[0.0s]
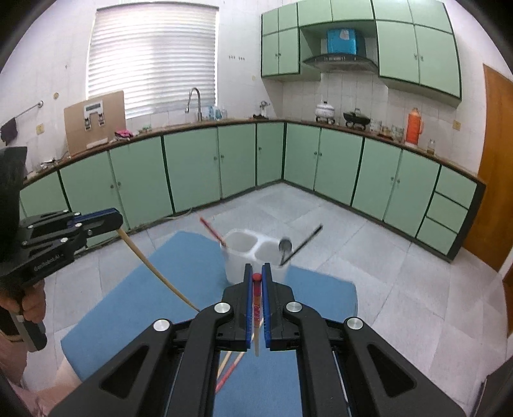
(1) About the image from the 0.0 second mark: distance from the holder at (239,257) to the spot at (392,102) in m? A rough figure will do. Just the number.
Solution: 2.2
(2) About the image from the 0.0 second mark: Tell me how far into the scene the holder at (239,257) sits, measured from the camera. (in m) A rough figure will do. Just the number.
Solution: 0.4
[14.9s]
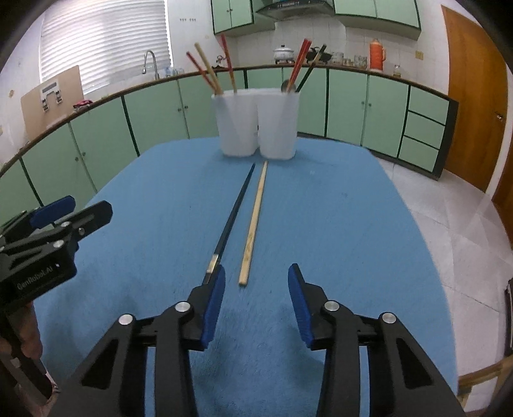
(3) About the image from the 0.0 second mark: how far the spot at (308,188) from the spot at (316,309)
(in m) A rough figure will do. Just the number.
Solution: 1.9
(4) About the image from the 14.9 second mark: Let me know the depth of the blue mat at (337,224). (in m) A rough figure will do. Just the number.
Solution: 0.2
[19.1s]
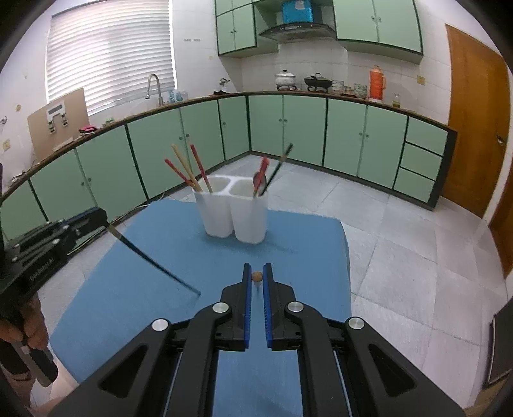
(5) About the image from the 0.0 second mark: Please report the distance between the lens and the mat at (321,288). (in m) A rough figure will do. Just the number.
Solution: 0.5
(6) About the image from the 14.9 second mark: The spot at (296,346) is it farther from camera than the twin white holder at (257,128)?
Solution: no
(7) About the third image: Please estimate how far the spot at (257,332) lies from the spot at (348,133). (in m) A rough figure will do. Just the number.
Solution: 1.7
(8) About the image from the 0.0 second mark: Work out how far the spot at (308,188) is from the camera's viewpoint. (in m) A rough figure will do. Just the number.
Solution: 2.1
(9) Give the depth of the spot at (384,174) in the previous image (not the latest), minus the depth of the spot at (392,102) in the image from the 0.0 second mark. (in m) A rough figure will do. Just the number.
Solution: -1.1
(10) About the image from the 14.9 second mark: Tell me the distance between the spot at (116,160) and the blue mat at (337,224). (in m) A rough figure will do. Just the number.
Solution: 1.5
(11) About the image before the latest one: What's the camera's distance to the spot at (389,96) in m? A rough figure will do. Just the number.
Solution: 1.1
